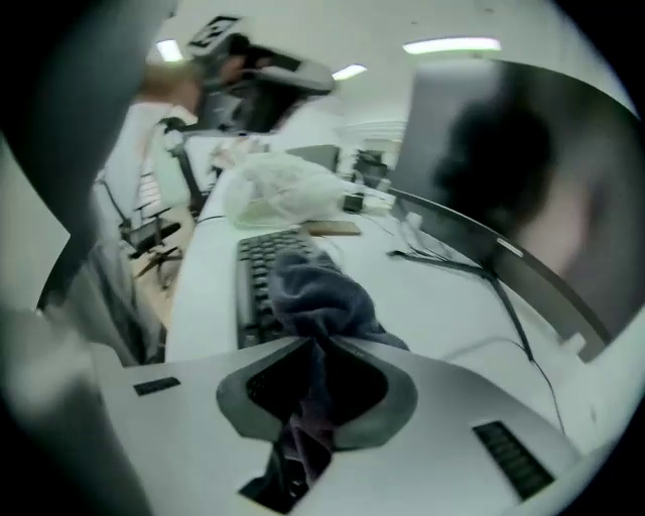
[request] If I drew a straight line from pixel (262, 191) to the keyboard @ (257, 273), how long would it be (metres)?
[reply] roughly 0.229 m
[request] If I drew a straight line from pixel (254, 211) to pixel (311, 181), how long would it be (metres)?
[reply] roughly 0.161 m
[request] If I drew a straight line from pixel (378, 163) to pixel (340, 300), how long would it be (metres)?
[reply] roughly 1.823 m
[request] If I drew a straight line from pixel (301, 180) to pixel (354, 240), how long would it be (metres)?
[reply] roughly 0.197 m
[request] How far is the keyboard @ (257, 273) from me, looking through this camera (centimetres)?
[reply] roughly 19.0 cm
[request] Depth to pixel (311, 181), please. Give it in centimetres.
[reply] roughly 36.3 cm
